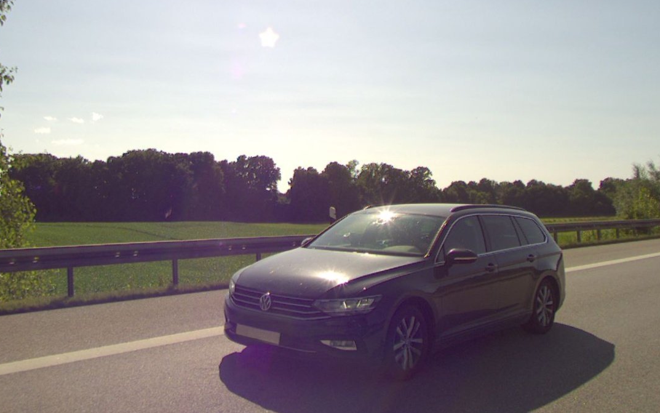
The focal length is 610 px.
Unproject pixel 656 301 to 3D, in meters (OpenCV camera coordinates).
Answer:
(4.65, 1.33, 9.90)

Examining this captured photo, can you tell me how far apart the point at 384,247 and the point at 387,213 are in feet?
2.62

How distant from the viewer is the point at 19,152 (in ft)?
38.4

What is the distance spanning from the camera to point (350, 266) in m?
5.73

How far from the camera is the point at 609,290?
36.1ft

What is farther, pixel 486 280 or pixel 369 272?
pixel 486 280

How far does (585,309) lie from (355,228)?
383 cm

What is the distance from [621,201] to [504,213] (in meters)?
54.8

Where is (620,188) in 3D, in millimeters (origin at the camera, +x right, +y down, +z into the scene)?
(24342, -1538, 57373)

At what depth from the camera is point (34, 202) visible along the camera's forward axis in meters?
10.5

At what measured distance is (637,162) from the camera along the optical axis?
5615 centimetres

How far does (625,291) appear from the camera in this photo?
11.1 meters

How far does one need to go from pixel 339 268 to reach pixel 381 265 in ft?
1.23

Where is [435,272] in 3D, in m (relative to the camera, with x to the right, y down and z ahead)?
(0.91, 0.56, 5.66)

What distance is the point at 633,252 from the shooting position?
1898 centimetres

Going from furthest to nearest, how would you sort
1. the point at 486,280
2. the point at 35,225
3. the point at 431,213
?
the point at 35,225
the point at 431,213
the point at 486,280

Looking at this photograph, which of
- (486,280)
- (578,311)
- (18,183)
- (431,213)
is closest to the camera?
(486,280)

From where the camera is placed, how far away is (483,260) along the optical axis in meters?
6.19

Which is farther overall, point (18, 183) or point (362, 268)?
point (18, 183)

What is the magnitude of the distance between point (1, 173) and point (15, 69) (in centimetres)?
248

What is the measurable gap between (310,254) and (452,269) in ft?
4.72

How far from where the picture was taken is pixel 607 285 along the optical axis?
1163 cm

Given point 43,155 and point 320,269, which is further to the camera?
point 43,155
